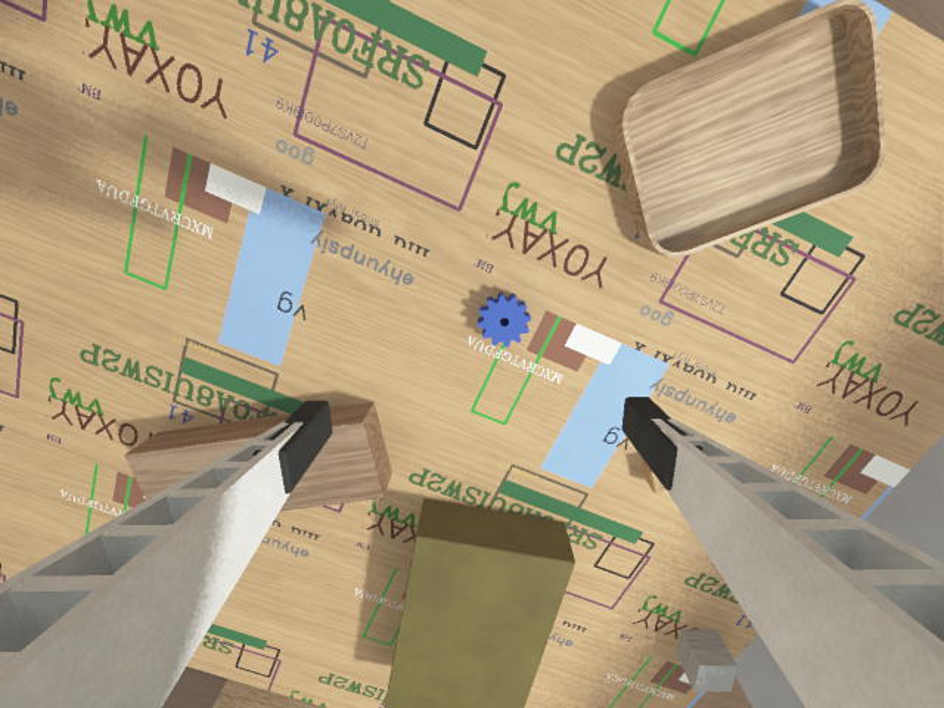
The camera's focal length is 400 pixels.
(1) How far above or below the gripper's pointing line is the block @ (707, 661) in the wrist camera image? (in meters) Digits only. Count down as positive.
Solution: +0.297
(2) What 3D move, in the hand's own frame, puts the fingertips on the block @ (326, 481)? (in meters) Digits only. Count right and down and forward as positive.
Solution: [-0.107, +0.116, +0.134]
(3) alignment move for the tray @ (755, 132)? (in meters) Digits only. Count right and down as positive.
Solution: [+0.167, -0.113]
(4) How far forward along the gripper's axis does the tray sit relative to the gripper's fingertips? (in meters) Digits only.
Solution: 0.153
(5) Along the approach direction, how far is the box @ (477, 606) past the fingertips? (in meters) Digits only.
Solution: 0.125
